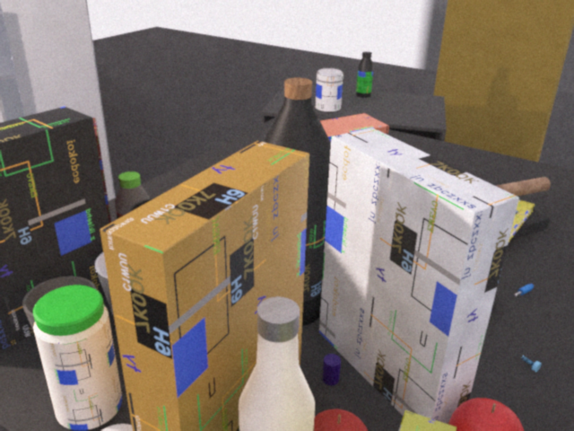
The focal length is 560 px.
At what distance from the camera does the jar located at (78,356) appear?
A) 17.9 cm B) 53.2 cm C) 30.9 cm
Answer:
B
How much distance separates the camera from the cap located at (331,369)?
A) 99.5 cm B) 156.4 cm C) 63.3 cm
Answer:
C
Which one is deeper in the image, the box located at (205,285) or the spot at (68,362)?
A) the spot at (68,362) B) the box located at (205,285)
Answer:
A
